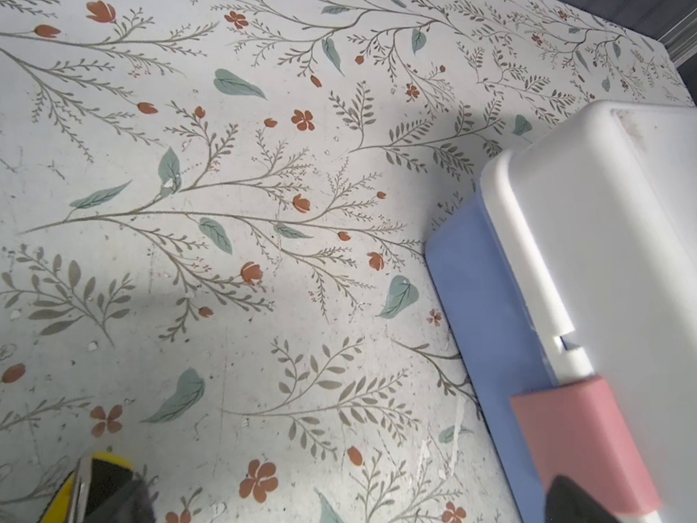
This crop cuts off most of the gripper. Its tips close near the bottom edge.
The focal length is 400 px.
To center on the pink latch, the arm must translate right.
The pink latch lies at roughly 0.170 m from the camera.
